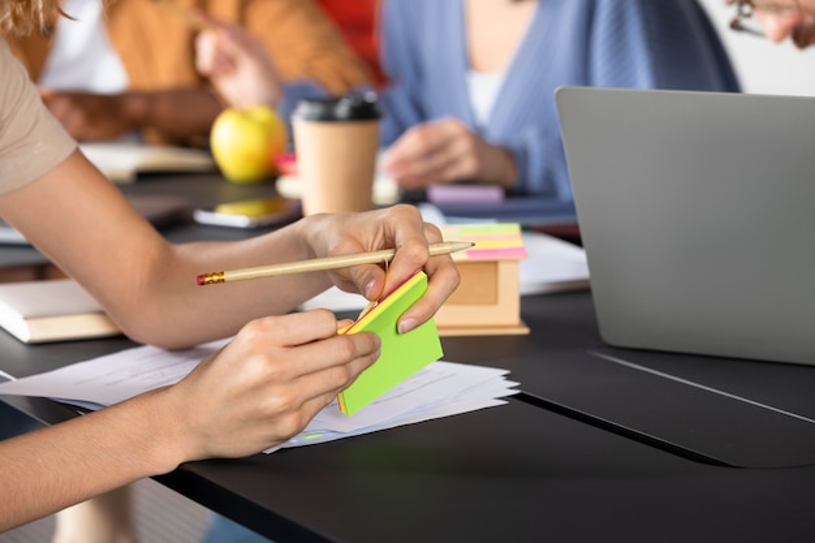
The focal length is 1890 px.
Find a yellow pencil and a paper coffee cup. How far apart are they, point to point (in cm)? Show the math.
Yellow pencil: at (322, 264), depth ~ 123.2 cm
Paper coffee cup: at (336, 153), depth ~ 171.5 cm
Offset across the image ~ 10.4 cm
Depth offset = 171.5 - 123.2 = 48.3 cm
Distance = sqrt(offset across the image**2 + depth offset**2) = sqrt(10.4**2 + 48.3**2) = 49.4 cm
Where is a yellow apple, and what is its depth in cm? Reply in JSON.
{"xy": [248, 143], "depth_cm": 205.1}
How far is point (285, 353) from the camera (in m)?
1.178
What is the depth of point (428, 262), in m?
1.285
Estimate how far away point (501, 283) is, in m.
1.455
